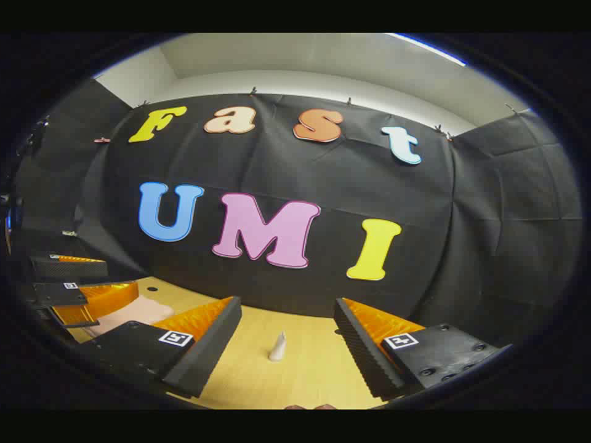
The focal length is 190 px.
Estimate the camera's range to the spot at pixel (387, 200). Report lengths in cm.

Roughly 65.8 centimetres.

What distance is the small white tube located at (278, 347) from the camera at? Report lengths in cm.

Roughly 38.9 centimetres.

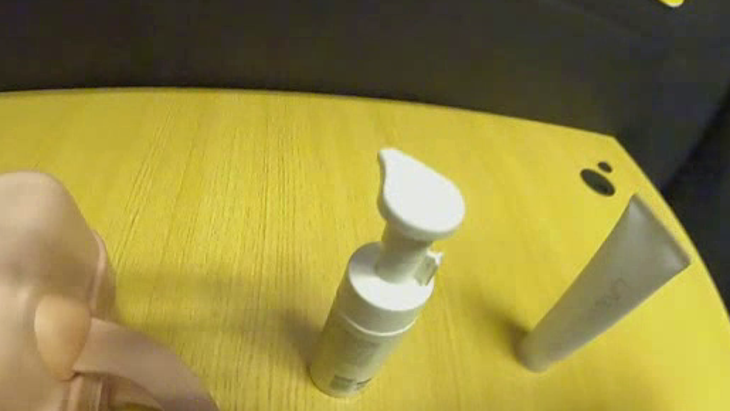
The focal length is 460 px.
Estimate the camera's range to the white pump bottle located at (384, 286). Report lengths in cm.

Roughly 21.0 centimetres.

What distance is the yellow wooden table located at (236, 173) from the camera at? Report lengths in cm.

Roughly 44.1 centimetres.

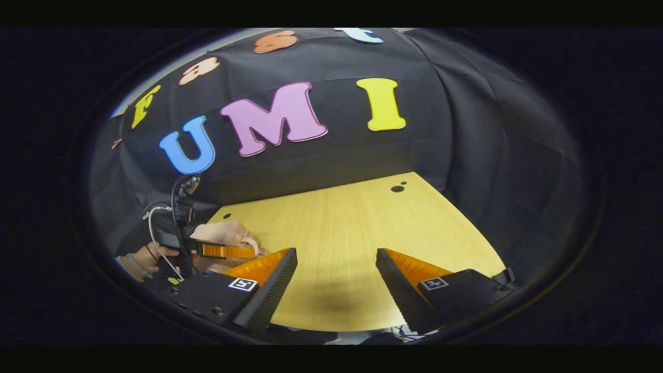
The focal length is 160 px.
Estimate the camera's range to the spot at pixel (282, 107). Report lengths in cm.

Roughly 44.1 centimetres.

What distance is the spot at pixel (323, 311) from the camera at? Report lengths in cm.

Roughly 23.6 centimetres.

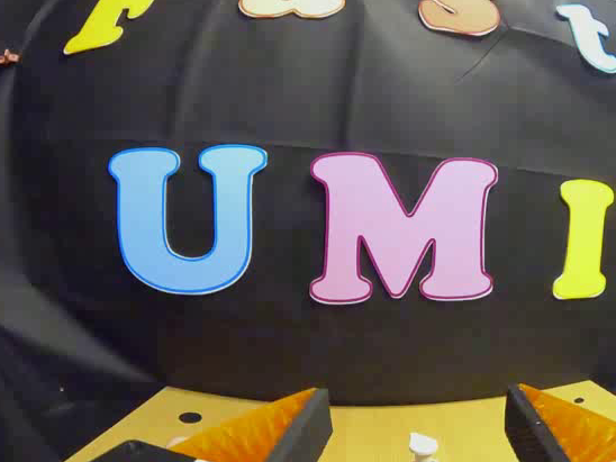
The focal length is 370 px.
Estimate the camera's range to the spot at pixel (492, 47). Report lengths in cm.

Roughly 66.9 centimetres.

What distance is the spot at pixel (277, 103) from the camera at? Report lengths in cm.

Roughly 69.8 centimetres.

